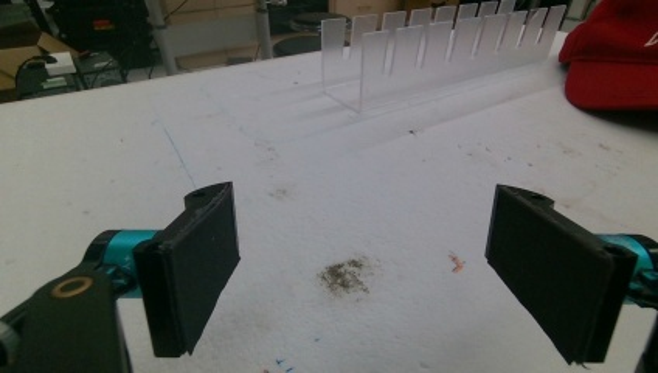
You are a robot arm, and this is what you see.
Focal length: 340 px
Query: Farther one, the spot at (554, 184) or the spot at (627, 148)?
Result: the spot at (627, 148)
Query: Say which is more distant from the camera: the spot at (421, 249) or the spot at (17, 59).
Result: the spot at (17, 59)
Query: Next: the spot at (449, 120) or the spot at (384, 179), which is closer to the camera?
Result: the spot at (384, 179)
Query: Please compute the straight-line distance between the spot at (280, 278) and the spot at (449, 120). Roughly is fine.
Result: about 0.22 metres
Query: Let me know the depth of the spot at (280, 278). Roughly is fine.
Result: about 0.16 metres
